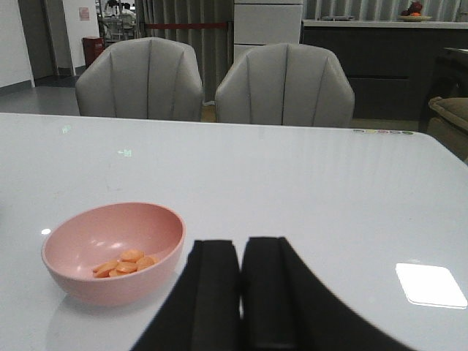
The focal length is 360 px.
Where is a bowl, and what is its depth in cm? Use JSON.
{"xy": [93, 238], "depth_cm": 40.6}
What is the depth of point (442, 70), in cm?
186.7
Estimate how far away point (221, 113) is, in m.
1.26
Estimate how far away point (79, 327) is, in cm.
33.2
